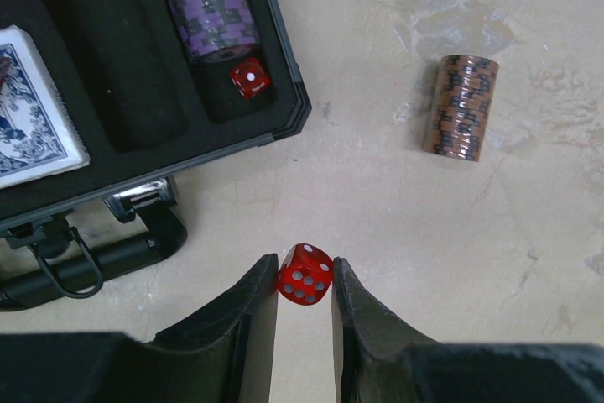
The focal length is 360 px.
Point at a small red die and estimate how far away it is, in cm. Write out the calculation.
Location: (249, 75)
Edges: (240, 63), (259, 92)
Size in the image = √((259 - 240)² + (92 - 63)²) = 35 px
True size ≈ 1.9 cm
Depth = focal length · true size / size in the image = 360 · 1.9 / 35 = 19.5 cm
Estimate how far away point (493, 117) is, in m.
0.290
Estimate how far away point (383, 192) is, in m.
0.283
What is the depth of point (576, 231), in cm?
33.0
